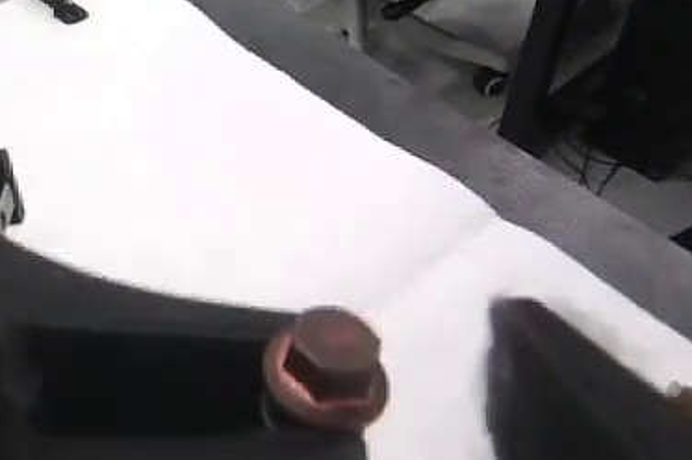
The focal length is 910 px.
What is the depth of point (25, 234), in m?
0.561
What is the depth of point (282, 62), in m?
0.712
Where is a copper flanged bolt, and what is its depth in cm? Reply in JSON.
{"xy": [321, 371], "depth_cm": 14.4}
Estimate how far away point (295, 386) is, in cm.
14.8
